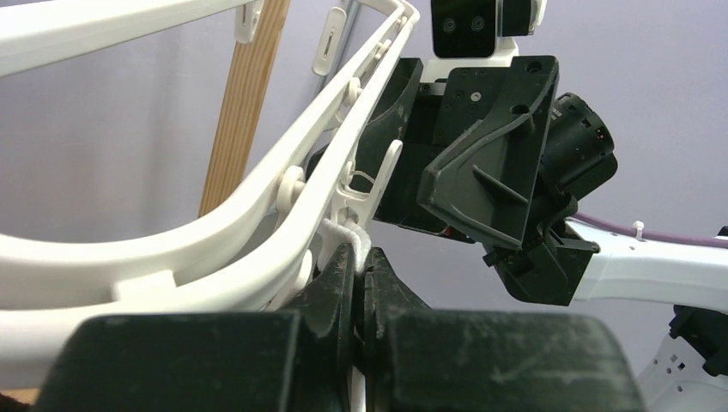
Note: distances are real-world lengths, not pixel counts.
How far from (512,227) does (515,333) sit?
0.150 metres

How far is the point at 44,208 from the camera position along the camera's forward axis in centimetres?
50.3

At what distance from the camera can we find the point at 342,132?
155 millimetres

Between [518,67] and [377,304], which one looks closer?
[377,304]

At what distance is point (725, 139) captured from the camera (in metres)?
0.577

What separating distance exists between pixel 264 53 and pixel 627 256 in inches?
16.67

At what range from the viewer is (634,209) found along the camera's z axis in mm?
651

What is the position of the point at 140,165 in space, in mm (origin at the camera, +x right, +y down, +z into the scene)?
(-359, -70, 593)

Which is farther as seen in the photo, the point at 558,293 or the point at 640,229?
the point at 640,229

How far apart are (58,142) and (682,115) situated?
924 millimetres

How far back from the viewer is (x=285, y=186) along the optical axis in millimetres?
123

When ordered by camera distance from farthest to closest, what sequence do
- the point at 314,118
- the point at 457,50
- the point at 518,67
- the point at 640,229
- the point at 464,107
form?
the point at 640,229 → the point at 457,50 → the point at 464,107 → the point at 518,67 → the point at 314,118

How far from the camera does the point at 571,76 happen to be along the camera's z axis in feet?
2.148

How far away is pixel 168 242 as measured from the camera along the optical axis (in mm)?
92

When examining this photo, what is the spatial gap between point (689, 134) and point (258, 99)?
0.675 metres

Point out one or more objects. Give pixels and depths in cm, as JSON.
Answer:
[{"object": "cuff", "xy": [355, 243], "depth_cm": 14.1}]

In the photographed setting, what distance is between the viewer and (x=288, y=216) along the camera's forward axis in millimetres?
115

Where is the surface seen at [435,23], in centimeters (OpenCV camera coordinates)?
(4.6, -11.8, 23.5)
